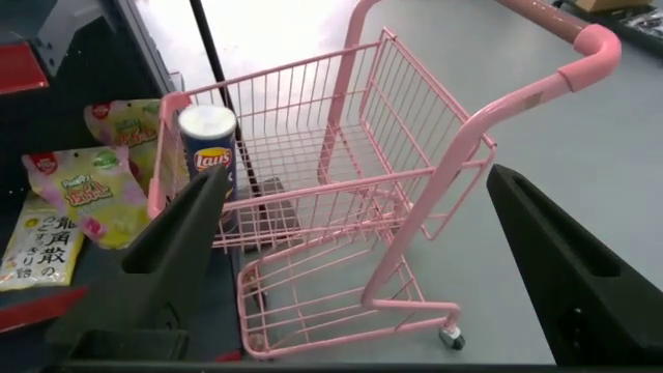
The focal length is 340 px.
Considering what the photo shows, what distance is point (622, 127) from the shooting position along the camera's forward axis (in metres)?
1.60

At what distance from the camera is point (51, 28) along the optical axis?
0.37m

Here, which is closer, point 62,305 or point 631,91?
point 62,305

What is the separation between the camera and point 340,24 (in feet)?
7.79

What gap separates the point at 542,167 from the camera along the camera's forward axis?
4.718 ft

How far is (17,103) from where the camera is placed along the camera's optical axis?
2.109 feet

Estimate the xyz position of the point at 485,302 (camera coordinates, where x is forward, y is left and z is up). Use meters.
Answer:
(1.058, -0.472, -0.349)

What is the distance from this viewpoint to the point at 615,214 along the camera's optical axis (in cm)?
128.0

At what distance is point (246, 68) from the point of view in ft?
6.66

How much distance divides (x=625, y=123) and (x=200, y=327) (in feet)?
6.50

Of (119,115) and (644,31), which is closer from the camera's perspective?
(119,115)

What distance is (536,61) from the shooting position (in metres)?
2.01

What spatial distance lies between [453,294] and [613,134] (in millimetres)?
1185

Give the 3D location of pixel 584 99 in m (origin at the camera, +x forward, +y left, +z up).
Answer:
(1.747, -1.282, 0.441)

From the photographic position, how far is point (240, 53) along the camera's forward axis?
2.14m

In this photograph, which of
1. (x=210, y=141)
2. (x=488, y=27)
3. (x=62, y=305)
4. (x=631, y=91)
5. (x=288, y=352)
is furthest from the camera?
(x=488, y=27)

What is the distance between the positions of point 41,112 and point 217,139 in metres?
0.49

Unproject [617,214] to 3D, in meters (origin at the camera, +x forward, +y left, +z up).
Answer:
(1.280, -1.059, -0.101)

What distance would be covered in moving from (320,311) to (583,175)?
1199mm

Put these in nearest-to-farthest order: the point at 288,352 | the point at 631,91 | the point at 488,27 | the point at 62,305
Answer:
the point at 62,305, the point at 288,352, the point at 631,91, the point at 488,27

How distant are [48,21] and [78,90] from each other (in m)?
0.33

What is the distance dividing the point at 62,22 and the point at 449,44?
2171 millimetres
